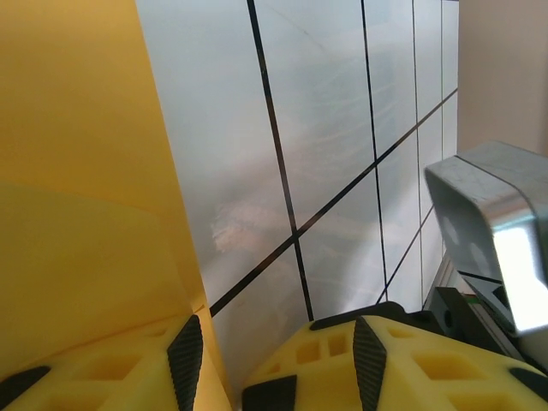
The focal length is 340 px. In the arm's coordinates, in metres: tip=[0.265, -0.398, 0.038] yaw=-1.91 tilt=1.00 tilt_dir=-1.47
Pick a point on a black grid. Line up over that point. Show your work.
Black grid: pixel (297, 231)
Where the gripper would land: (209, 308)
Gap right in the image ≈ 0.055 m
Gap up in the image ≈ 0.017 m
Image right, in the arm's axes = (cos(yaw), sin(yaw)) = (cos(-1.91), sin(-1.91)) = (-0.333, -0.943)
Image up, in the arm's axes = (-sin(yaw), cos(yaw)) = (0.943, -0.333)
Move = gap right × image right + gap up × image up = 0.055 × (-0.333, -0.943) + 0.017 × (0.943, -0.333) = (-0.002, -0.058) m
New position = tip + move = (0.265, -0.398) + (-0.002, -0.058) = (0.263, -0.456) m
Distance to move = √((-0.002)² + (-0.058)²) = 0.058 m
Lined up before the move (within 0.02 m)? 0.058 ≥ 0.02, so no
